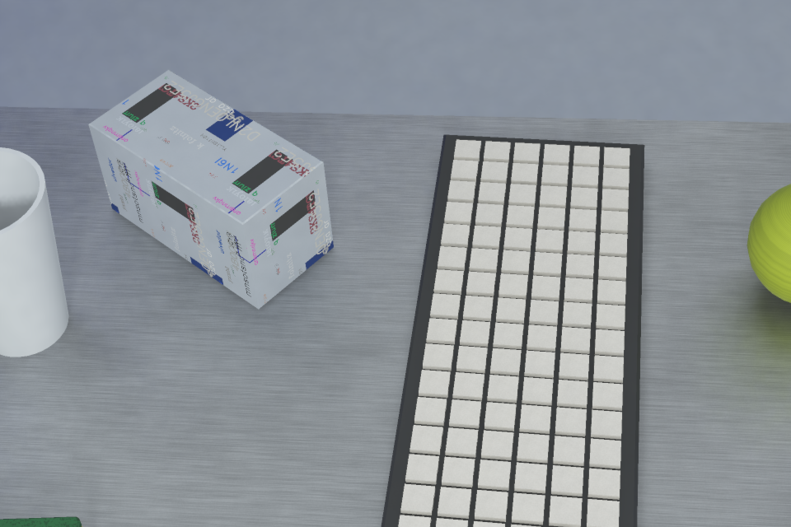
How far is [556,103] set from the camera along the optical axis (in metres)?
2.191

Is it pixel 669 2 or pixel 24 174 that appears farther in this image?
pixel 669 2

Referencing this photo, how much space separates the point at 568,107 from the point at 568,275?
1.380 metres

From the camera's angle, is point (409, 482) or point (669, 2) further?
point (669, 2)

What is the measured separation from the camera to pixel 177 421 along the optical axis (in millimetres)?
797

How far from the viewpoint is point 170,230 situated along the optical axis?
0.871 meters

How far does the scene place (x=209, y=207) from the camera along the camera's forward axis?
2.665ft

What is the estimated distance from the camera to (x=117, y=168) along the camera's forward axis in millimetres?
870

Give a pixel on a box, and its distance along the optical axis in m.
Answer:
[214, 186], 0.817 m

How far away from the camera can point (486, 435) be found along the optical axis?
75.9cm

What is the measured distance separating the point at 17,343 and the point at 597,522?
349mm

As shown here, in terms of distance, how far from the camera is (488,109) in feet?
7.187

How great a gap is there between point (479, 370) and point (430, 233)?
11.2 cm

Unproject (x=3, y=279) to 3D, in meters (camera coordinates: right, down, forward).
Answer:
(-0.214, 0.009, 0.777)

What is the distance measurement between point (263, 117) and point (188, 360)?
0.213 m

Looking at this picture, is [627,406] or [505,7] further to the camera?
[505,7]

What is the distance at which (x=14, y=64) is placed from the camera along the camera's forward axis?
7.625ft

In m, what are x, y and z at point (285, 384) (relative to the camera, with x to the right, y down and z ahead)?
(-0.063, 0.069, 0.811)
